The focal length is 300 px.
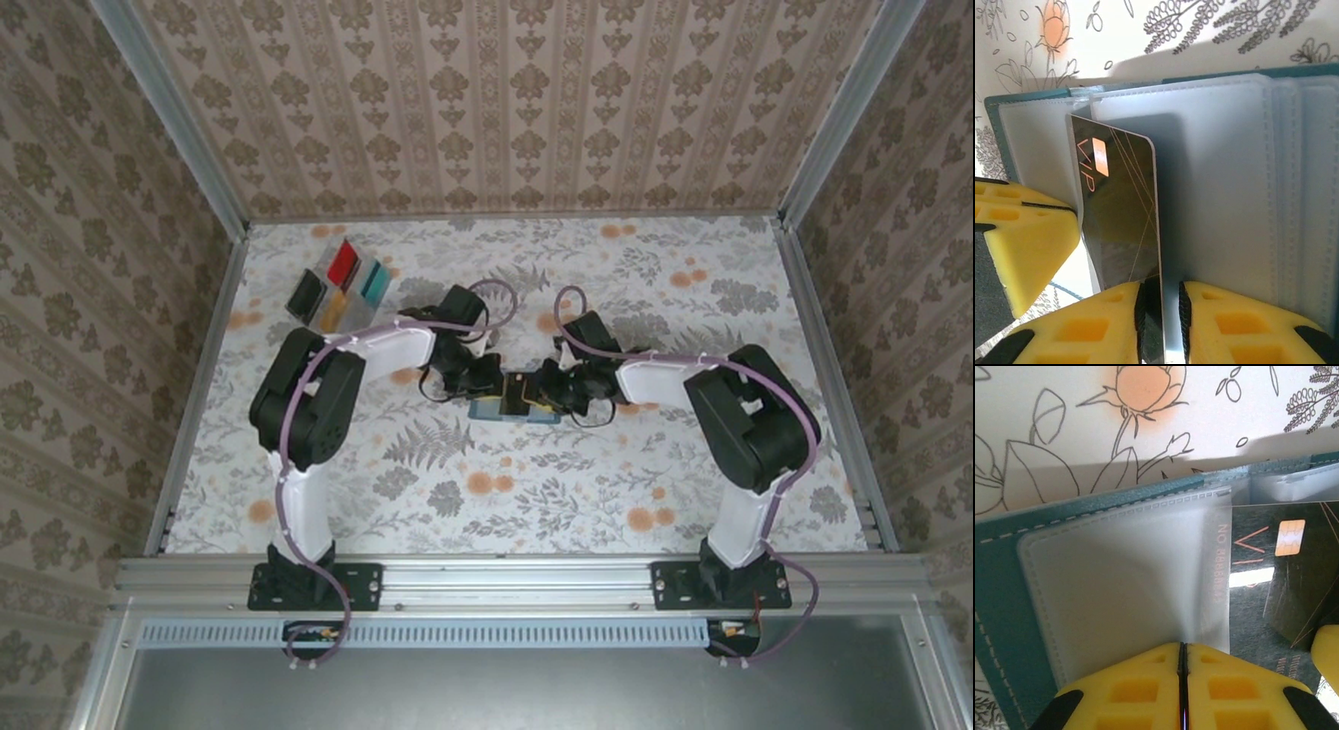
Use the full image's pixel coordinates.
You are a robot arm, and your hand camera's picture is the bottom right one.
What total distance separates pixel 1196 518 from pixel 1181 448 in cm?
1.8

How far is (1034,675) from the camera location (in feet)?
0.244

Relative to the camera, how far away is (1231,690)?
0.229 ft

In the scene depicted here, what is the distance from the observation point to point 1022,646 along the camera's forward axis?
0.070 metres

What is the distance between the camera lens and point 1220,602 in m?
0.088

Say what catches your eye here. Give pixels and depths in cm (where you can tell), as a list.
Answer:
- clear sleeve [1122,572]
- black card [1311,563]: 9.3 cm

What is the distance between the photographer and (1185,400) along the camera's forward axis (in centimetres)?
7.2

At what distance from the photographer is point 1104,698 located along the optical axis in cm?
6.1

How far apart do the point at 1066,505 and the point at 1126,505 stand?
1.3cm

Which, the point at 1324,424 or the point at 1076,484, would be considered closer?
the point at 1076,484

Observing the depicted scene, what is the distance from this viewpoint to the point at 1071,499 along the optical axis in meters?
0.066

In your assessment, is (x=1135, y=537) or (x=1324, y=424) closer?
(x=1135, y=537)

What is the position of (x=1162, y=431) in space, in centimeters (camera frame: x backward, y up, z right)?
(-7.2, 2.8, 0.1)

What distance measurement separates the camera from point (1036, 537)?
6.4cm

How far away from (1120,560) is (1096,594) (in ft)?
0.033

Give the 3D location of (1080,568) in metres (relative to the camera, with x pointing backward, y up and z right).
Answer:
(-0.070, -0.005, -0.018)

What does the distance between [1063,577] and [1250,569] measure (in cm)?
5.2
